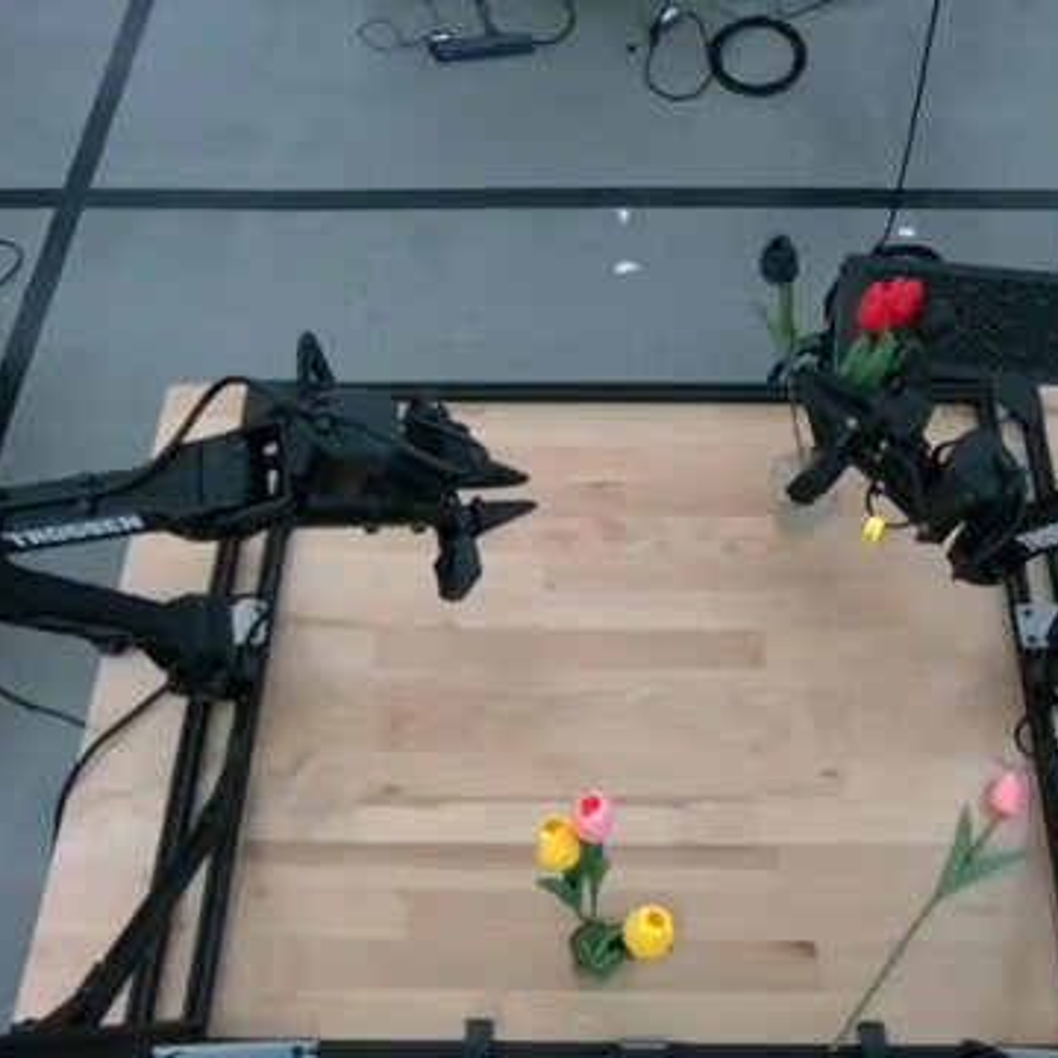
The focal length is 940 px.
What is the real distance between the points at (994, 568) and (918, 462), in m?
0.12
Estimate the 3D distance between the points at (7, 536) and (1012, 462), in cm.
80.3
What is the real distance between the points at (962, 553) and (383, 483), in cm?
52.7
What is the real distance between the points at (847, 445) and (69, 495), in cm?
65.5
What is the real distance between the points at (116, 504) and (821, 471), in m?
0.58
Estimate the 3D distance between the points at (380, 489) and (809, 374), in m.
0.43
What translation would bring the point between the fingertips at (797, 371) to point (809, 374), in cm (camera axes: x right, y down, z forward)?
1.1, 0.4, -0.6
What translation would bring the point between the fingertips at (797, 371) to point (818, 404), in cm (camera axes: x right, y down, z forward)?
1.6, 3.5, -1.9
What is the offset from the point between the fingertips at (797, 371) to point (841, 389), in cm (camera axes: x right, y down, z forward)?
4.1, 1.9, -1.0
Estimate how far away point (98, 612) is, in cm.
82.3
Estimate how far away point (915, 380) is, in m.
0.92
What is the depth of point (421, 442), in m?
0.74
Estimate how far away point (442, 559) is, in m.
0.76
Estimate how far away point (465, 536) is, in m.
0.75
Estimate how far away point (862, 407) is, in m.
0.92
